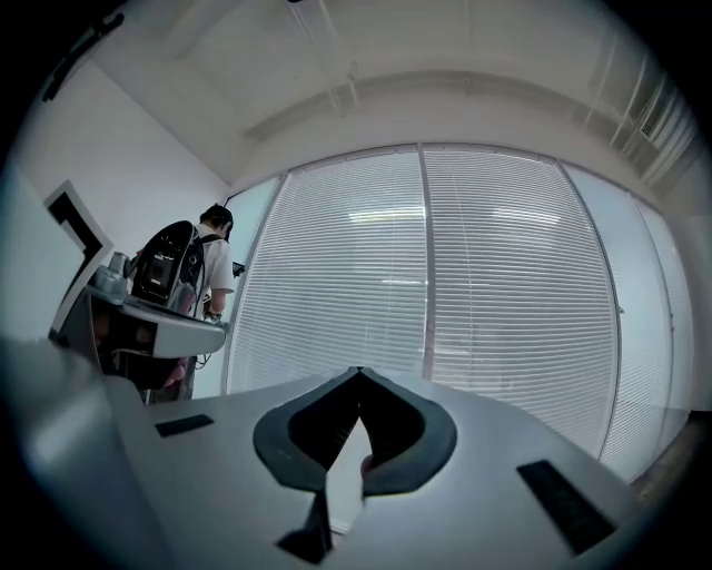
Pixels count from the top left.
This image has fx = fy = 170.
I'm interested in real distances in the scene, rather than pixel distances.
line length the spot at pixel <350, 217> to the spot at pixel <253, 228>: 69.5 cm
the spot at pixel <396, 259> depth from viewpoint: 65.5 cm
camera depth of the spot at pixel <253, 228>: 98.4 cm
